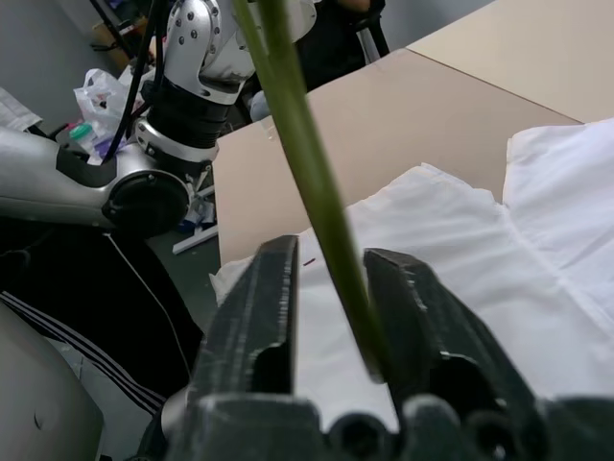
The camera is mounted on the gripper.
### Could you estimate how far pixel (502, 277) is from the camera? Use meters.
~0.264 m

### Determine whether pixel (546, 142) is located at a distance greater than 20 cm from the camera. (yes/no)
yes

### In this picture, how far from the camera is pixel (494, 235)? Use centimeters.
~28.9 cm

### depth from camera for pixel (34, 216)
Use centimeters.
~32.5 cm

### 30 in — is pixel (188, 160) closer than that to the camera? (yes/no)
yes

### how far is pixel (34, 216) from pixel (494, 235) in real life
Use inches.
~15.0 in

